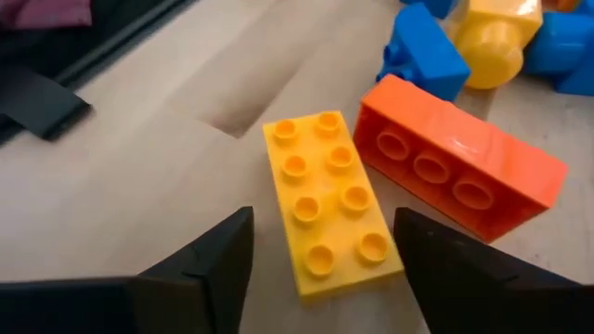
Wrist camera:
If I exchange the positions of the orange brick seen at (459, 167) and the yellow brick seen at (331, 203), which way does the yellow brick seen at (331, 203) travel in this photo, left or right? right
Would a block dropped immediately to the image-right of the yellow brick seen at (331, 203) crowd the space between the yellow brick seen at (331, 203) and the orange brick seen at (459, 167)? yes
